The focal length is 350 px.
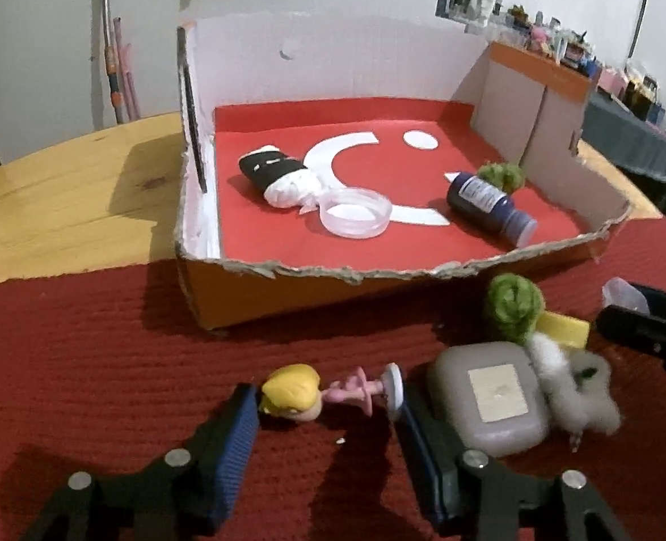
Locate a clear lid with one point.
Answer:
(356, 212)

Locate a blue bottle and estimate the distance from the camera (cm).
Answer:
(489,206), 18.8 cm

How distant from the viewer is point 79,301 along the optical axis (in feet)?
0.485

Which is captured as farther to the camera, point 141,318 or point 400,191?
point 400,191

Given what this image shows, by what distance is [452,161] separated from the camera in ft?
0.889

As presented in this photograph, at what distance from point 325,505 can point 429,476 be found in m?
0.050

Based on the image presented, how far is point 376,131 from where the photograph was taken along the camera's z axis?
0.969 feet

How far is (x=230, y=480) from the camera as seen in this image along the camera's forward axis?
0.234 feet

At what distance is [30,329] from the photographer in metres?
0.132

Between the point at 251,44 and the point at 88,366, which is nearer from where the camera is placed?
the point at 88,366

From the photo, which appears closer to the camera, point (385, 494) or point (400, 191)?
point (385, 494)

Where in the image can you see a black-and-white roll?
(279,175)

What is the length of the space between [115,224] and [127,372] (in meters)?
0.117

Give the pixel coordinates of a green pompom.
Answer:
(501, 175)

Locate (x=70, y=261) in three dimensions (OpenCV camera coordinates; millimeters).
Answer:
(-163, -10, 171)

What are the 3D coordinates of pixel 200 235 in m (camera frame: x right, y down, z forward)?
(-0.062, -0.017, 0.154)

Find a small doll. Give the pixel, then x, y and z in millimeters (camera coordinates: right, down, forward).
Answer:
(319, 393), at (-5, 41, 111)

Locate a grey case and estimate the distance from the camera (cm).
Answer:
(495, 399), 11.1 cm

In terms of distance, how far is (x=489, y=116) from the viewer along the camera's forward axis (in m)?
0.300

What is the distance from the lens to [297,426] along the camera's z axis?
118 millimetres

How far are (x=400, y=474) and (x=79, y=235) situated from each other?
0.767ft

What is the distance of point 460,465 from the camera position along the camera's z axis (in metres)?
0.067

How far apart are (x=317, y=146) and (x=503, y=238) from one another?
15.6 centimetres
